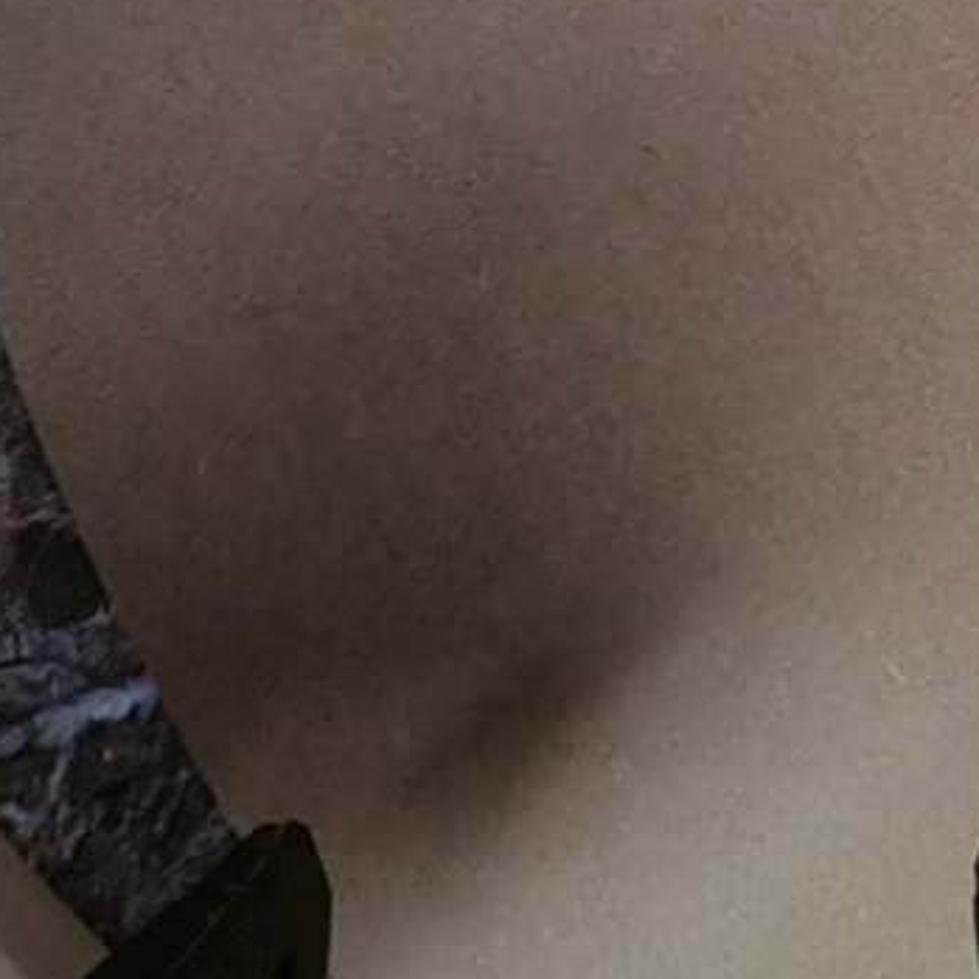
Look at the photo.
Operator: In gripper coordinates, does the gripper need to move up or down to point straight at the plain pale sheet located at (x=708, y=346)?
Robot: up
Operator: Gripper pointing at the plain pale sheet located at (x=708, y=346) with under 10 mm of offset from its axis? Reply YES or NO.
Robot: NO
